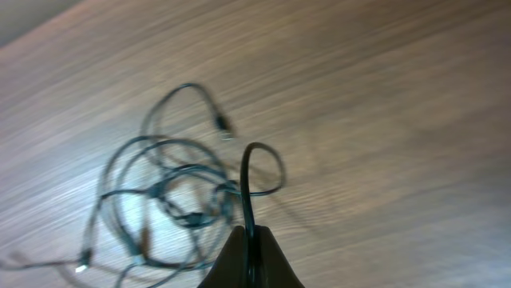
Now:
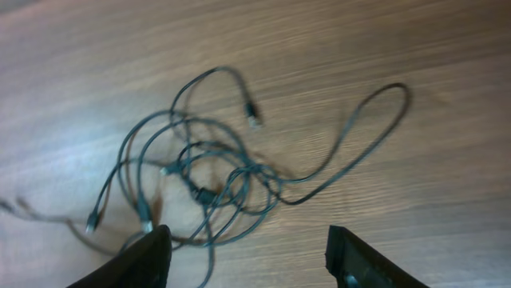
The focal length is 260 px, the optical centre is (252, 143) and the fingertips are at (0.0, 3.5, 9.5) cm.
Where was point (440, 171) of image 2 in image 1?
[422, 156]
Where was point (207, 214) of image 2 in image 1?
[195, 236]
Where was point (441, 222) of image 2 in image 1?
[433, 208]
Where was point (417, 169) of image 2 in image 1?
[399, 157]
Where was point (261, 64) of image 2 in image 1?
[225, 74]
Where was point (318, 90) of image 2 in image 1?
[286, 90]
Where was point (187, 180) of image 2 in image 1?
[167, 204]
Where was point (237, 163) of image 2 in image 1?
[215, 179]
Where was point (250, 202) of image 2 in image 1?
[236, 215]
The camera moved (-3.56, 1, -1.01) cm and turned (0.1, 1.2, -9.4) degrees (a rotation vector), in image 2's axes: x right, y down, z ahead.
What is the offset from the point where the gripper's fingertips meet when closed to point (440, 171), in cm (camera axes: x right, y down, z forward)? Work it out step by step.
Match in image 1: (422, 156)
Lens distortion: small
With the camera's turn undone = (422, 156) rotated by (-0.1, -1.2, 9.4) degrees = (410, 183)
Parallax in x = 410 - 440 = -30 px
Pixels from centre = 410 - 252 = 158 px
Depth = (focal length · move right - pixels from centre · move ahead) / parallax = (260 · (-3.56) - 158 · (-1.01)) / (-30) = (-925.6 - (-159.58)) / (-30) = -766.02 / (-30) = 25.5 cm
Right of the camera ≈ 18.6 cm
Down from the camera ≈ 2.8 cm
From the fingertips = (right, down, depth) - fingertips = (18.6, 2.8, 25.5) - (0.0, 3.5, 9.5) = (18.6, -0.7, 16.0) cm
Between the fingers? no
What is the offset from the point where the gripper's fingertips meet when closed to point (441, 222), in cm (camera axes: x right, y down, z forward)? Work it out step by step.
Match in image 1: (433, 208)
Lens distortion: small
With the camera's turn undone = (433, 208) rotated by (-0.1, -1.2, 9.4) degrees = (412, 235)
Parallax in x = 412 - 441 = -29 px
Pixels from centre = 412 - 252 = 160 px
Depth = (focal length · move right - pixels from centre · move ahead) / parallax = (260 · (-3.56) - 160 · (-1.01)) / (-29) = (-925.6 - (-161.6)) / (-29) = -764 / (-29) = 26.3 cm
Right of the camera ≈ 19.3 cm
Down from the camera ≈ 8.1 cm
From the fingertips = (right, down, depth) - fingertips = (19.3, 8.1, 26.3) - (0.0, 3.5, 9.5) = (19.3, 4.6, 16.8) cm
Between the fingers? no
